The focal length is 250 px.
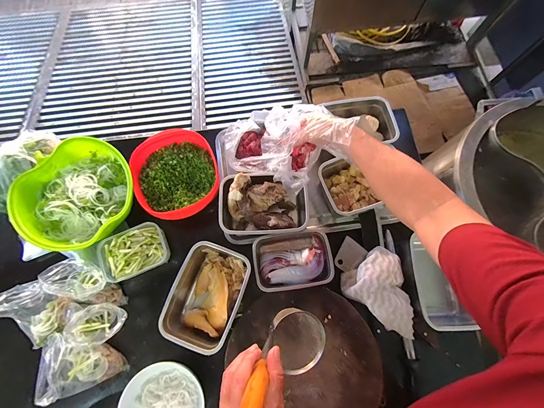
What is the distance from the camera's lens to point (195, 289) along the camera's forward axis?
0.619 m

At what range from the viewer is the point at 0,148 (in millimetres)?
577

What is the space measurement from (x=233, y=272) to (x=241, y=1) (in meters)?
2.083

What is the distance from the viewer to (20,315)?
1.702ft

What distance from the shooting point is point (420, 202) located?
380mm

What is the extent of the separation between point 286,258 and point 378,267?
8.35 inches

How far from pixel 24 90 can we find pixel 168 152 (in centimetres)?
158.9

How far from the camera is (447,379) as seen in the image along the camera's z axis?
55.1cm

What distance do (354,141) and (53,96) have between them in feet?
6.251

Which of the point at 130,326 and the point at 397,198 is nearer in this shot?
the point at 397,198

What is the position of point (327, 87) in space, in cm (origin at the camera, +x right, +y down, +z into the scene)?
(34.0, -71.4, 154.0)

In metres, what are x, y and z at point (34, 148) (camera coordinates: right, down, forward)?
(-0.589, -0.137, 0.623)

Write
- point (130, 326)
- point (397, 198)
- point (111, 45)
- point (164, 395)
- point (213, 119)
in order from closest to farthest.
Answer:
point (397, 198) < point (164, 395) < point (130, 326) < point (213, 119) < point (111, 45)

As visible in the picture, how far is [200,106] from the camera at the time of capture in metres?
1.550

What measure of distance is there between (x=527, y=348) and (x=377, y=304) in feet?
1.253

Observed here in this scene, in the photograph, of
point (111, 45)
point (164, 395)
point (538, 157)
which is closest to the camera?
point (164, 395)

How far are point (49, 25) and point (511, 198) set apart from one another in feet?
8.751

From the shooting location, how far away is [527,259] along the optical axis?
244 millimetres

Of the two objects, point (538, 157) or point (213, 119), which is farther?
point (213, 119)

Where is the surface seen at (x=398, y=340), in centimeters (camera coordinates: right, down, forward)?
(29.2, 31.5, 58.2)

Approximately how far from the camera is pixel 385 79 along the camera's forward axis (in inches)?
61.29

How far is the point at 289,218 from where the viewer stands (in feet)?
2.199

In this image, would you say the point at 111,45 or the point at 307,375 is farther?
the point at 111,45
